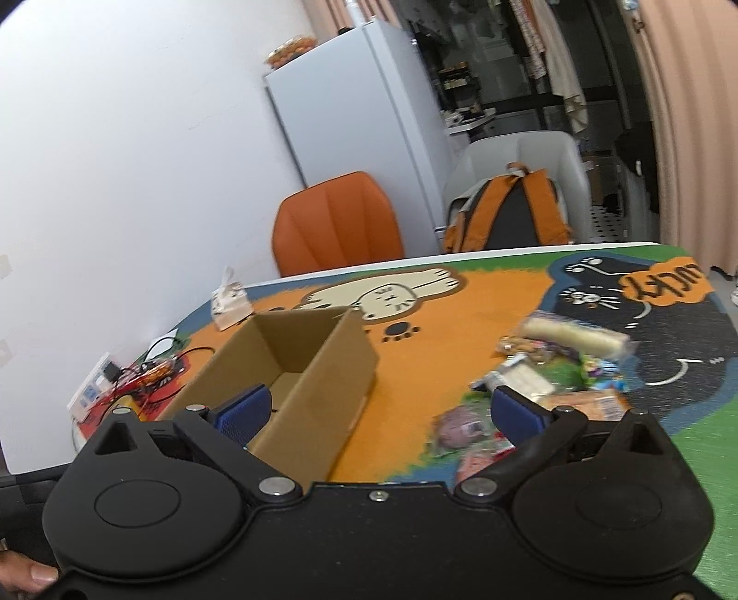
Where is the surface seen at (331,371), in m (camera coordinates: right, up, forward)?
(-0.043, -0.062, 0.313)

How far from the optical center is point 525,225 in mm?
781

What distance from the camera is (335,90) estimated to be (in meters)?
1.102

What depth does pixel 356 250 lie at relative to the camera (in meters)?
1.282

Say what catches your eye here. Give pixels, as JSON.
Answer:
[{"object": "box", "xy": [295, 383]}]

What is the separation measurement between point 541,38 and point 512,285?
7.662ft

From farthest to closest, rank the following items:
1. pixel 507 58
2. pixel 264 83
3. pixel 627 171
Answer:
pixel 507 58 > pixel 627 171 > pixel 264 83

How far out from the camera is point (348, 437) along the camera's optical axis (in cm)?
34.1

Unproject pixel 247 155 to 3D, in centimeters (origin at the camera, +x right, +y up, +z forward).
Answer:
(-49.2, 55.9, 114.7)

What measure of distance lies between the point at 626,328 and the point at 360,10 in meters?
1.502

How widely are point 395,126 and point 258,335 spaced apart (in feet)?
3.215

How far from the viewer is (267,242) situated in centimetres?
123.7

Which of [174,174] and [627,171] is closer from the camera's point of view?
[174,174]

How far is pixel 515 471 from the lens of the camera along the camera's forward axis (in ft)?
0.200

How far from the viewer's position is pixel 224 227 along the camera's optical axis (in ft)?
3.518

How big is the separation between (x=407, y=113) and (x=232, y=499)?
125.1cm

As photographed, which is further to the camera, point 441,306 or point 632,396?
point 441,306

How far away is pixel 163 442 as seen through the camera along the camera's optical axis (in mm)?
73
